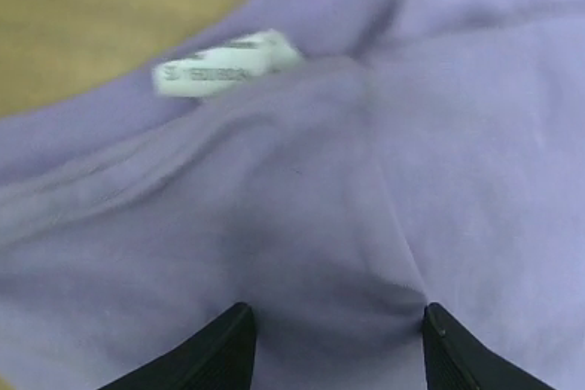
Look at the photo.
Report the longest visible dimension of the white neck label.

3.4 cm

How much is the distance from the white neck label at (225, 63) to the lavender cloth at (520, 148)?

7.7 cm

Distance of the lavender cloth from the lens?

15.1 cm

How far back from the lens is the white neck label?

13.7 cm

